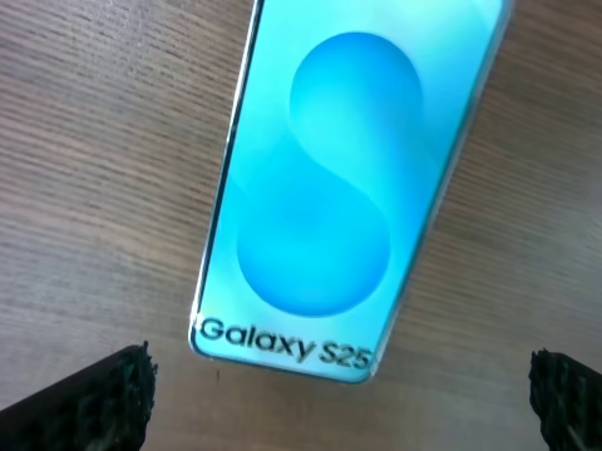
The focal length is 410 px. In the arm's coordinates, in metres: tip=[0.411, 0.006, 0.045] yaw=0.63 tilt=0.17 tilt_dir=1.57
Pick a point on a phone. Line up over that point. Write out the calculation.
Phone: pixel (350, 188)
Going straight down, the gripper lands at: (333, 279)
Error right in the picture ≈ 0.005 m
Error up in the picture ≈ 0.032 m
Picture right, in the arm's axes = (cos(yaw), sin(yaw)) = (cos(0.63), sin(0.63)) = (0.808, 0.589)
Picture up, in the arm's axes = (-sin(yaw), cos(yaw)) = (-0.589, 0.808)
Move = error right × picture right + error up × picture up = 0.005 × (0.808, 0.589) + 0.032 × (-0.589, 0.808) = (-0.015, 0.029) m
New position = tip + move = (0.411, 0.006) + (-0.015, 0.029) = (0.396, 0.035) m
Distance to move = √((-0.015)² + 0.029²) = 0.033 m
Lined up already (within 0.02 m)? 0.033 ≥ 0.02, so no
